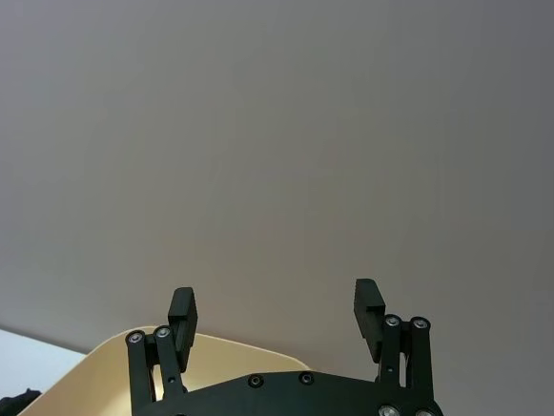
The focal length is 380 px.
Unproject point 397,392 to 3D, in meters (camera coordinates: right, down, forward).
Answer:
(0.035, 0.054, 0.108)

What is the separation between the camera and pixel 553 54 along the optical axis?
0.214 m

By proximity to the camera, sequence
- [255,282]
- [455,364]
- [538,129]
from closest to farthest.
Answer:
[538,129] → [455,364] → [255,282]

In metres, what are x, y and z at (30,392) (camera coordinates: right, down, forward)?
(-0.282, 0.211, 0.415)

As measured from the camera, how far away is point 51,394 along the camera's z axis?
1.115 feet

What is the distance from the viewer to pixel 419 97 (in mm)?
246

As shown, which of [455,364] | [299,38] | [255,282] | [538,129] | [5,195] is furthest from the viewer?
[5,195]

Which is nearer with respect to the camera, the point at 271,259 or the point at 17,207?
the point at 271,259

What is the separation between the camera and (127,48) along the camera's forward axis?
31.1cm

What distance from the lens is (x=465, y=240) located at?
26.7cm

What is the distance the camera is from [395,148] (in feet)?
0.863

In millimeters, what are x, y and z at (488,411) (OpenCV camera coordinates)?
(176, 169, 309)

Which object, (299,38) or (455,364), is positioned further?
(455,364)

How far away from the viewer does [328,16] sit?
0.249 meters

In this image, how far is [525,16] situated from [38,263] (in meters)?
0.554

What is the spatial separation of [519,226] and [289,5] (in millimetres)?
214

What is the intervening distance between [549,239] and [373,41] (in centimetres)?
17.4

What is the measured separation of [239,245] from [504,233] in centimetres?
21.0

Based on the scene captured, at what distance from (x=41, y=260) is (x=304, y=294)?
0.359 metres

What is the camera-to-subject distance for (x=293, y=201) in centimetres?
30.9

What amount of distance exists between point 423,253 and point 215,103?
0.200m

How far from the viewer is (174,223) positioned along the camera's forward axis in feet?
1.201

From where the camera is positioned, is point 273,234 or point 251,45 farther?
point 273,234
